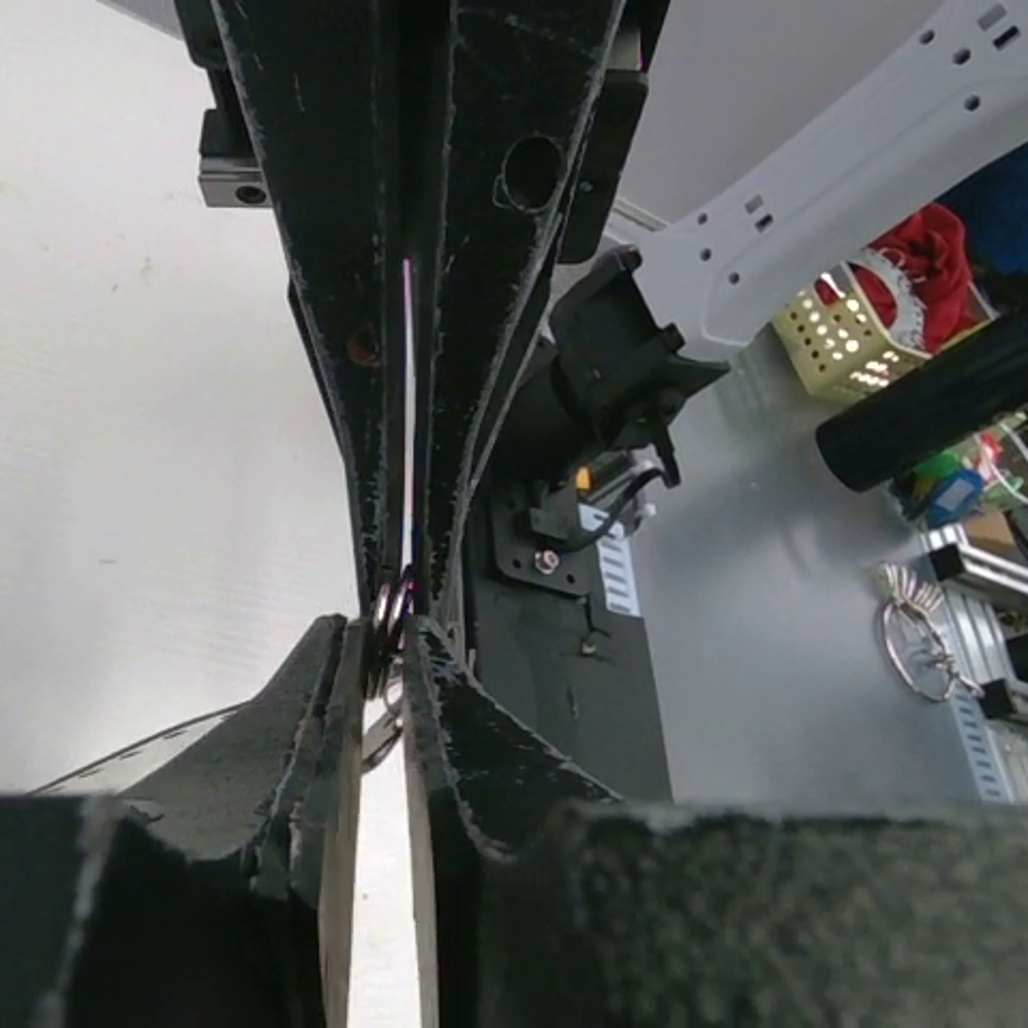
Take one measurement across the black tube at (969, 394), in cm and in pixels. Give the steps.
Real span ≈ 6.6 cm
Edge pixels: (946, 350), (986, 426)
Span in pixels = √((986 − 946)² + (426 − 350)²) = 86 px
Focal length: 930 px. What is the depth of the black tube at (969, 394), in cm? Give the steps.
Distance from the camera = focal length × real span ÷ span in pixels = 930 × 6.6 ÷ 86 = 71.4 cm
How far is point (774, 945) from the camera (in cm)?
3.1
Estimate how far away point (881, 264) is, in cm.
90.5
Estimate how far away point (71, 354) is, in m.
0.446
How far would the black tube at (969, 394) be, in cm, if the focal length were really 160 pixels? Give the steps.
Distance from the camera = focal length × real span ÷ span in pixels = 160 × 6.6 ÷ 86 = 12.3 cm
